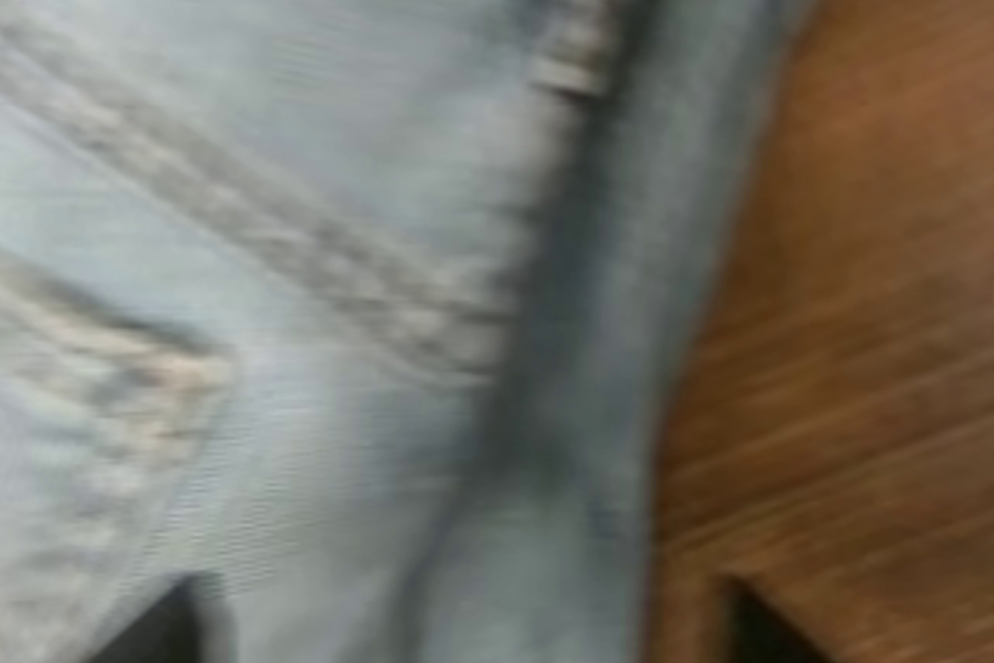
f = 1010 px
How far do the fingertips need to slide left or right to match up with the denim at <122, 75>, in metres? Left by 0.058 metres
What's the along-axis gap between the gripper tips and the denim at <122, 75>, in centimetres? 9.5 centimetres
